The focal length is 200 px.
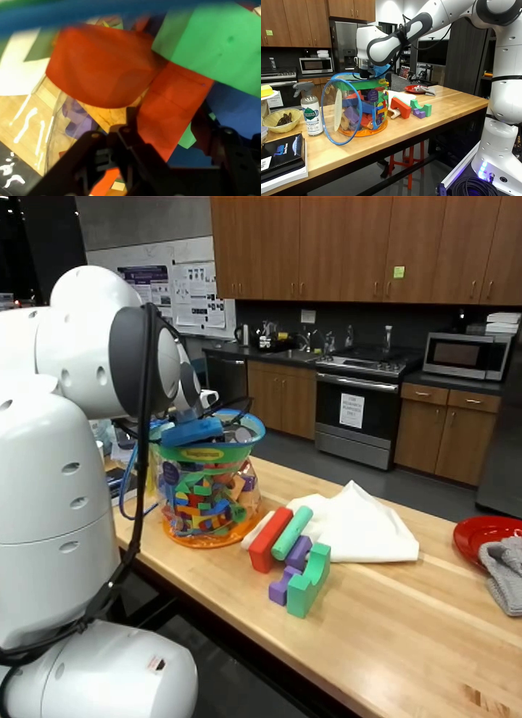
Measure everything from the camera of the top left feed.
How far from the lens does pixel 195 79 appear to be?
0.127 metres

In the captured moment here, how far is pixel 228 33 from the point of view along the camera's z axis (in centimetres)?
9.9

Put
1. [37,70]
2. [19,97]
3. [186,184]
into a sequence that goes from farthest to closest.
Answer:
1. [19,97]
2. [37,70]
3. [186,184]

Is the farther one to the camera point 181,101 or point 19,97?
point 19,97

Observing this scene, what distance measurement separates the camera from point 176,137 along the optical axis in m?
0.143

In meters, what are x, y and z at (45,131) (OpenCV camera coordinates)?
(-0.177, 0.071, 0.417)

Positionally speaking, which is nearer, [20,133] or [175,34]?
[175,34]

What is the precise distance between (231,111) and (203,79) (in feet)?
0.184

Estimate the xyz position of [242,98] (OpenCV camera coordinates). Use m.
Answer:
(0.088, 0.000, 0.157)

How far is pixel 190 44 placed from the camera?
10.2 cm

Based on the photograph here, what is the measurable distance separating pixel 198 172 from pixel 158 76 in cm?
6.6

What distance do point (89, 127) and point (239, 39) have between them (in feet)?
0.551

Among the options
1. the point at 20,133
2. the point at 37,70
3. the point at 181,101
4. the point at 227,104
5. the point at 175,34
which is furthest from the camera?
the point at 20,133

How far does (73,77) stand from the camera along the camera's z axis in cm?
10.9

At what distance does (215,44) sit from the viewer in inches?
4.03

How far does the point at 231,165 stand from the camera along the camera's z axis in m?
0.087

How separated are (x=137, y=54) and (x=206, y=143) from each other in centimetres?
7.9

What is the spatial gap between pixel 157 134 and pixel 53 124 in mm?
315

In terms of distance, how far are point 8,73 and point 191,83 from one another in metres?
0.345

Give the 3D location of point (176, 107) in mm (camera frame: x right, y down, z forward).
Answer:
(31, 6, 135)

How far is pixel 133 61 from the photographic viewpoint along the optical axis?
109 millimetres

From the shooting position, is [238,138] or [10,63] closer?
[238,138]

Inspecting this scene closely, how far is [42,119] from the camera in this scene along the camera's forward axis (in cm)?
40.3
